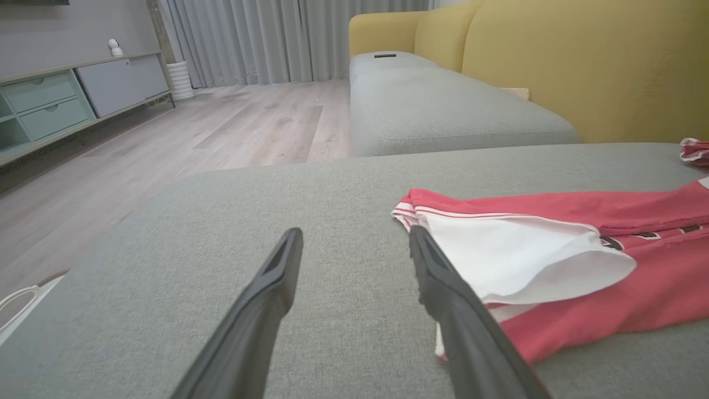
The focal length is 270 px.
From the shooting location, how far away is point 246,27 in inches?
125.63

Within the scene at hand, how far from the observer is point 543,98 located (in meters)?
0.860

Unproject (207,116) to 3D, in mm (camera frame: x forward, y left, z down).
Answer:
(2261, 1238, -800)

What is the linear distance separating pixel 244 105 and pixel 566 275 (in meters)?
2.812

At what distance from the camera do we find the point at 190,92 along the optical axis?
290.5 centimetres

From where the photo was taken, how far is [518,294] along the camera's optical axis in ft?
0.627

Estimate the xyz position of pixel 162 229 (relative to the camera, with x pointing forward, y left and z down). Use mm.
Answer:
(324, 234, 22)

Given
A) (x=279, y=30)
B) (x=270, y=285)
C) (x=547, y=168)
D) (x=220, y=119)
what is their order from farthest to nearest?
(x=279, y=30), (x=220, y=119), (x=547, y=168), (x=270, y=285)

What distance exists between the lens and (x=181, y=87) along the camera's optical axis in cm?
280.7

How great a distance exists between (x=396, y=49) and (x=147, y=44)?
8.311 feet

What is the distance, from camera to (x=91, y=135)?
199.3cm

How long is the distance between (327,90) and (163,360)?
3105 millimetres

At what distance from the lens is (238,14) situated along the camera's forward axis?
3115 mm

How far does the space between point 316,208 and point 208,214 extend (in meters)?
0.140

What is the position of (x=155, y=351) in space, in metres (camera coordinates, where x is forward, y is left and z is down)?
(0.196, 0.149, 0.105)

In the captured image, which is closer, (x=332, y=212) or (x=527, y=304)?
(x=527, y=304)

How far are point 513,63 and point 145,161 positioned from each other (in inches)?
74.28

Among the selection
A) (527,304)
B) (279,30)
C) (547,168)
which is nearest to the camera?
(527,304)

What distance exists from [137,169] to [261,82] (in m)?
2.585

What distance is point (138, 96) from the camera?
2.122 metres

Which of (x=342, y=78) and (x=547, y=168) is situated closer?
(x=547, y=168)

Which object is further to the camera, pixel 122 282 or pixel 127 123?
pixel 127 123

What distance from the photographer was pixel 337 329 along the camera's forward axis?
0.201 meters
